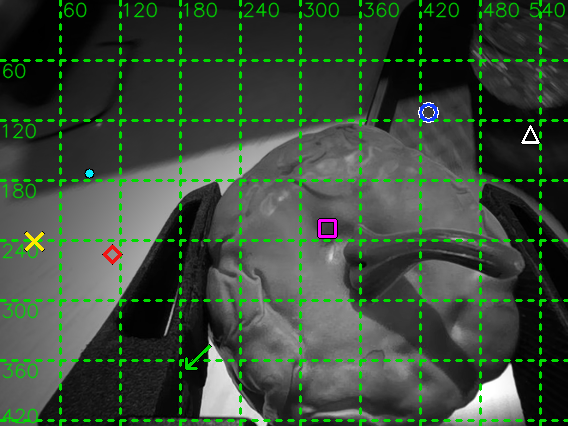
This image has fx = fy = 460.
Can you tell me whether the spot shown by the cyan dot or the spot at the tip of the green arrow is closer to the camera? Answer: The spot at the tip of the green arrow
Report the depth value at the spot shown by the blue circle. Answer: About 260 mm
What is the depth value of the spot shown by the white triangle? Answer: About 245 mm
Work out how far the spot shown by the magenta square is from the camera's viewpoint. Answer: About 91 mm
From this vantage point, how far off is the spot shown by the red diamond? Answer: About 254 mm
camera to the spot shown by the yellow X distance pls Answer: About 266 mm
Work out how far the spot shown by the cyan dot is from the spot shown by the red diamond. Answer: About 60 mm
